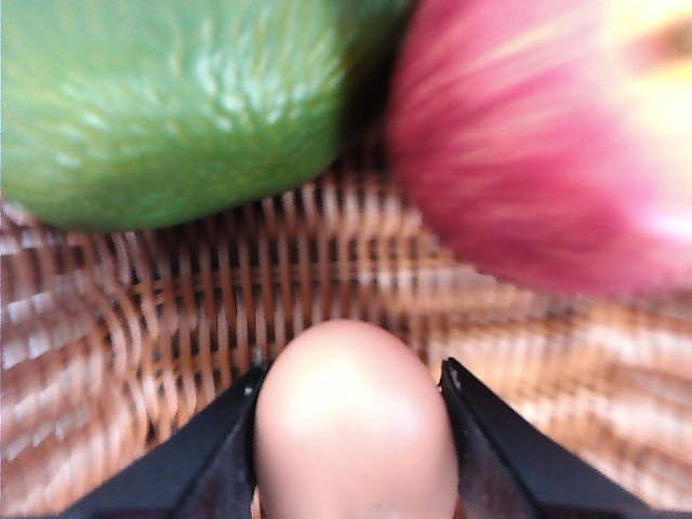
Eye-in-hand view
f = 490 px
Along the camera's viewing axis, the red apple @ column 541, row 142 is 6 cm out.
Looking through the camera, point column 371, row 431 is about 10 cm away.
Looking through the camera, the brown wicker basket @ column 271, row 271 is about 13 cm away.
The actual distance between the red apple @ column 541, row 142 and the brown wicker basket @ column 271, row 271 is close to 9 cm.
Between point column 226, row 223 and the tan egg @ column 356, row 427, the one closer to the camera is the tan egg @ column 356, row 427.
